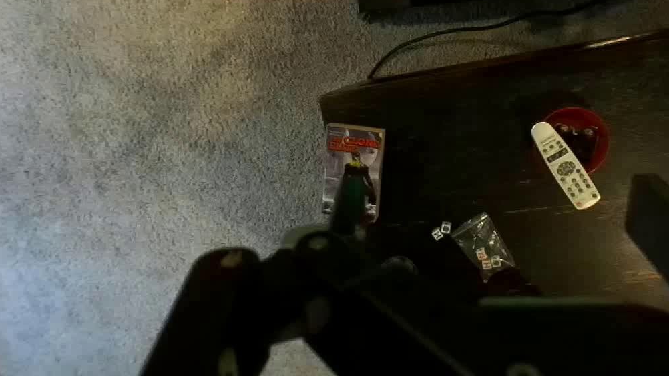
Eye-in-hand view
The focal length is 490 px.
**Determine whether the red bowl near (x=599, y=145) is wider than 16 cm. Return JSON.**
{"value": false}

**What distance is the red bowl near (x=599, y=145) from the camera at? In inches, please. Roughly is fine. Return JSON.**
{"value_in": 31}

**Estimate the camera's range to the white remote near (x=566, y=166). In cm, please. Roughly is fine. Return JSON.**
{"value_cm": 78}

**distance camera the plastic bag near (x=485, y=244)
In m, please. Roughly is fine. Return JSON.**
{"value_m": 0.92}

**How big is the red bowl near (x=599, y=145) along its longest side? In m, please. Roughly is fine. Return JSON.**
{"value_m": 0.11}

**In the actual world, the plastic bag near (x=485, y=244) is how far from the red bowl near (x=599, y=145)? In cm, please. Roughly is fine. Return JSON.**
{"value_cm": 28}

